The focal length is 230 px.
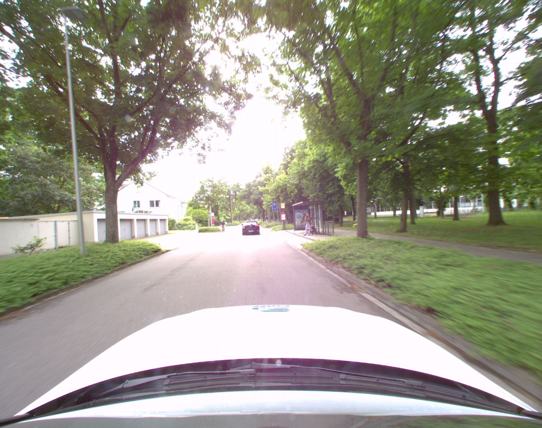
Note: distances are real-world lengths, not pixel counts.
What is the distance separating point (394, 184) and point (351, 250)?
363 inches

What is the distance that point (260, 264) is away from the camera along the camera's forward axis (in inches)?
303

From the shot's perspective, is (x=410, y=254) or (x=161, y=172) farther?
(x=161, y=172)

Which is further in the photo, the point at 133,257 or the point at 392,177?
the point at 392,177

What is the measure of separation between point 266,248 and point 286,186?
17.9m

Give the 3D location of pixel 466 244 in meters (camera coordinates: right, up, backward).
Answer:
(7.03, -1.09, -8.44)

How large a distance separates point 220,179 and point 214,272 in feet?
219

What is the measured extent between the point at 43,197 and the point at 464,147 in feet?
99.0

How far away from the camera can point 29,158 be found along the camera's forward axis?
20.4 m

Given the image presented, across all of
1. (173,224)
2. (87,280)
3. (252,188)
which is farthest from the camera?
(252,188)

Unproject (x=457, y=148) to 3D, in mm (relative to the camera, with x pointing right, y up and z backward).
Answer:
(8234, 2875, -10427)

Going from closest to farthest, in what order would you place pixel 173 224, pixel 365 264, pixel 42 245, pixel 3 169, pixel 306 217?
pixel 365 264
pixel 42 245
pixel 306 217
pixel 3 169
pixel 173 224

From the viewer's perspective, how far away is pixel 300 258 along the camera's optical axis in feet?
28.4

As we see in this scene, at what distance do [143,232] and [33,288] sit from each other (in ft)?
68.9

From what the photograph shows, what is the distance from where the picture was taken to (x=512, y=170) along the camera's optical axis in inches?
457

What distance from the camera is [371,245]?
23.0 feet

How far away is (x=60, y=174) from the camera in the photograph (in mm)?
21885

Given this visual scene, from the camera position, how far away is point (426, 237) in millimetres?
10965

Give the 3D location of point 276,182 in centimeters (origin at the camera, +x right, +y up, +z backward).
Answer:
(73, 424, -3188)

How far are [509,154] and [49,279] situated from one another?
11.6 m

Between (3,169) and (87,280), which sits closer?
(87,280)

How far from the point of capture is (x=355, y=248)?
6841mm

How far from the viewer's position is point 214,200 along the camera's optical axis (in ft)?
110
